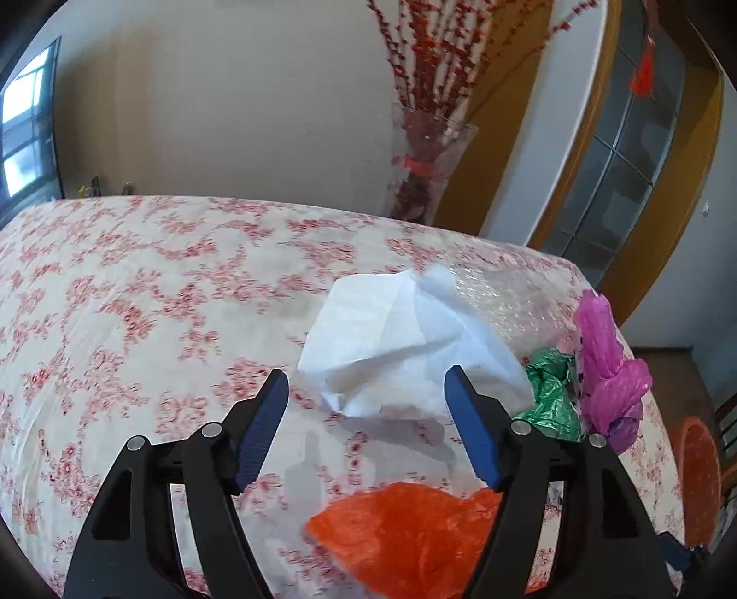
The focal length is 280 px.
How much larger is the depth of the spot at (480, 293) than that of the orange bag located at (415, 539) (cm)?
11.8
